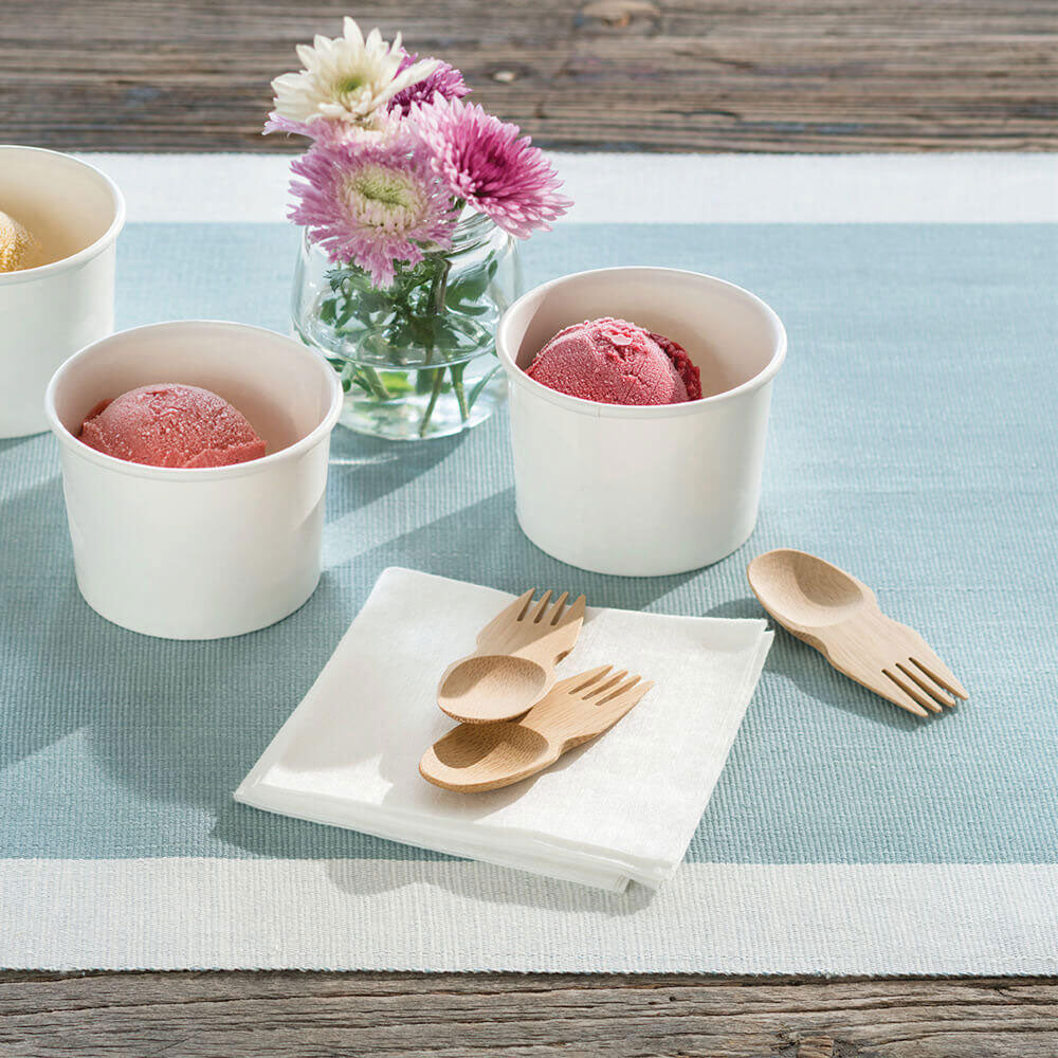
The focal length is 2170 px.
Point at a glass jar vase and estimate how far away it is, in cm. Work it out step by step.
Location: (414, 332)
Edge pixels: (331, 364), (520, 292)
Apparent span = sqrt((520 - 331)^2 + (364 - 292)^2) = 202 px
True span ≈ 7.2 cm
Distance = focal length * true span / apparent span = 2170 * 7.2 / 202 = 77.3 cm
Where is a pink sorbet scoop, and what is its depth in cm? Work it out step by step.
Location: (172, 429)
Edge pixels: (84, 422), (259, 437)
Apparent span = sqrt((259 - 84)^2 + (437 - 422)^2) = 176 px
True span ≈ 5.8 cm
Distance = focal length * true span / apparent span = 2170 * 5.8 / 176 = 71.5 cm
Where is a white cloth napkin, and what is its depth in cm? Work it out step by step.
Location: (544, 814)
Edge pixels: (277, 737), (730, 742)
Apparent span = sqrt((730 - 277)^2 + (742 - 737)^2) = 453 px
True span ≈ 13.8 cm
Distance = focal length * true span / apparent span = 2170 * 13.8 / 453 = 66.1 cm
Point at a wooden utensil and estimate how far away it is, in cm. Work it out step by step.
Location: (531, 733)
Edge pixels: (427, 780), (652, 685)
Apparent span = sqrt((652 - 427)^2 + (780 - 685)^2) = 244 px
True span ≈ 7.3 cm
Distance = focal length * true span / apparent span = 2170 * 7.3 / 244 = 64.9 cm
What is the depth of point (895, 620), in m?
0.718
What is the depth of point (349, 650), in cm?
69.4
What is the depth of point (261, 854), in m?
0.633
